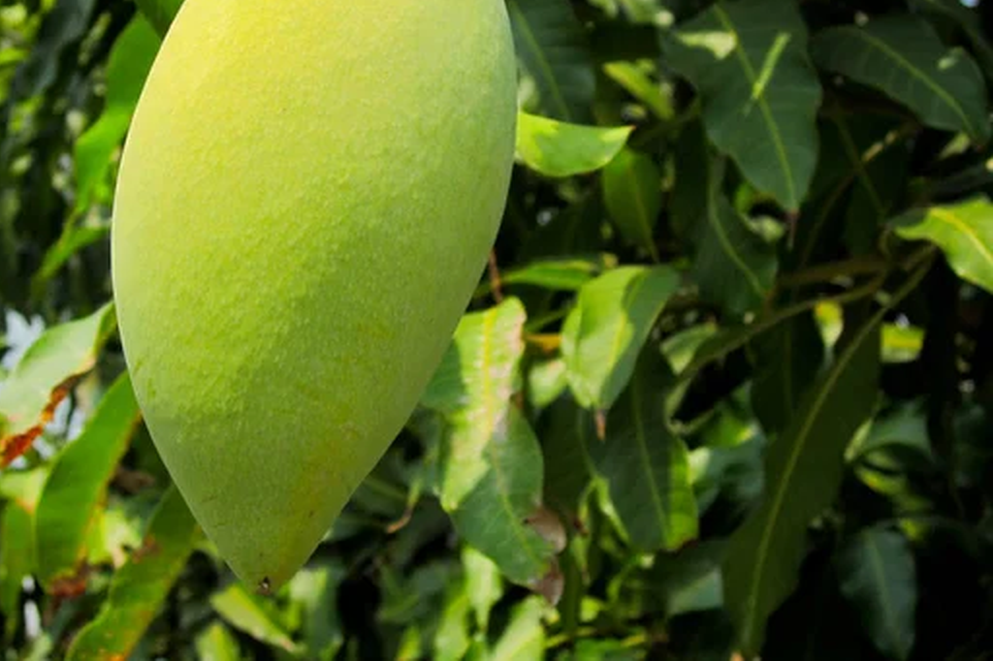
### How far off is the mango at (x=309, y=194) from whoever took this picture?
Approximately 17.1 inches

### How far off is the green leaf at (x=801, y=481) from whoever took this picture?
Approximately 33.6 inches

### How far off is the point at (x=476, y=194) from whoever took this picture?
Approximately 18.0 inches

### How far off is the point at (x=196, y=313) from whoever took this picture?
Approximately 17.2 inches

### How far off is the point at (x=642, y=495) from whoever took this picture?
Approximately 31.0 inches

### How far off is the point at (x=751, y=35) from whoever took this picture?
Approximately 33.0 inches

